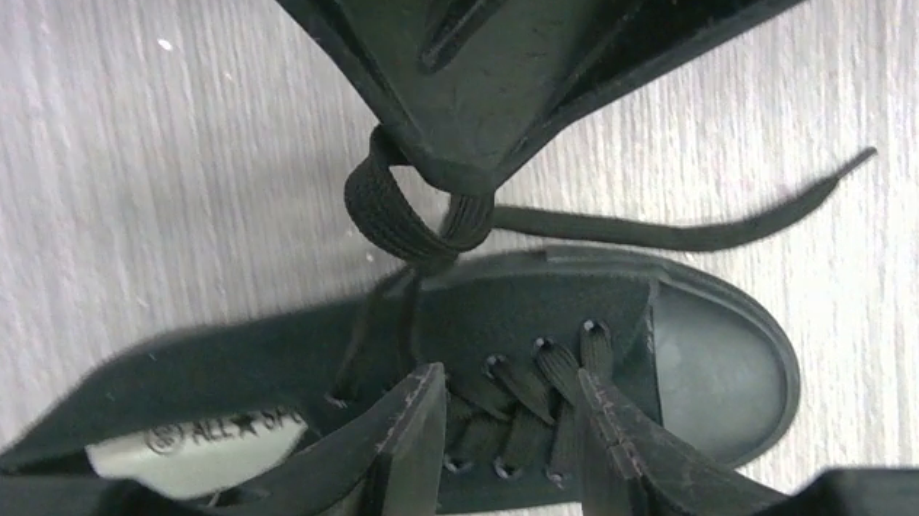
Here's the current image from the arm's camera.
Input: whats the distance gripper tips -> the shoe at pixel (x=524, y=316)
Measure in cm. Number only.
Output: 5.7
